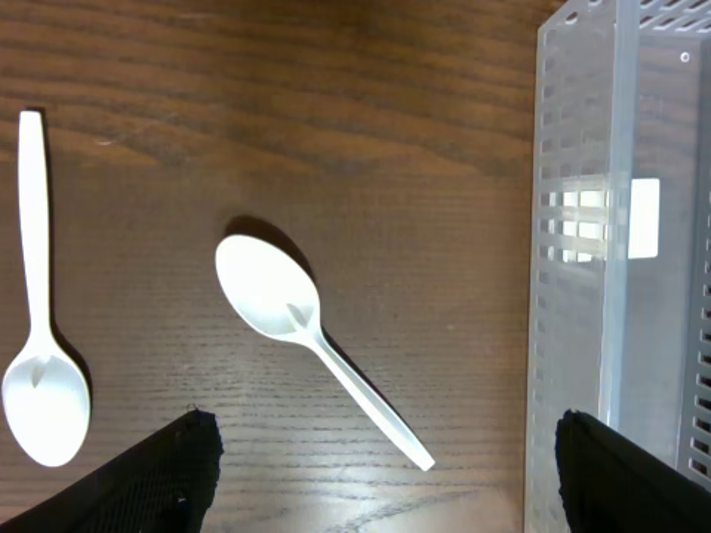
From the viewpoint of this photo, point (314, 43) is 24 centimeters away.
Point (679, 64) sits 26 centimeters from the camera.
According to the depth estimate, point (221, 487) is 26 centimeters from the camera.
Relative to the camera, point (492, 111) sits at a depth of 25 centimeters.
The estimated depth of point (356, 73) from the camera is 24 centimeters.
